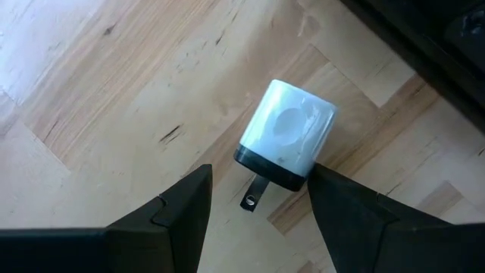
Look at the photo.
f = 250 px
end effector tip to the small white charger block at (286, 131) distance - 1.2 inches
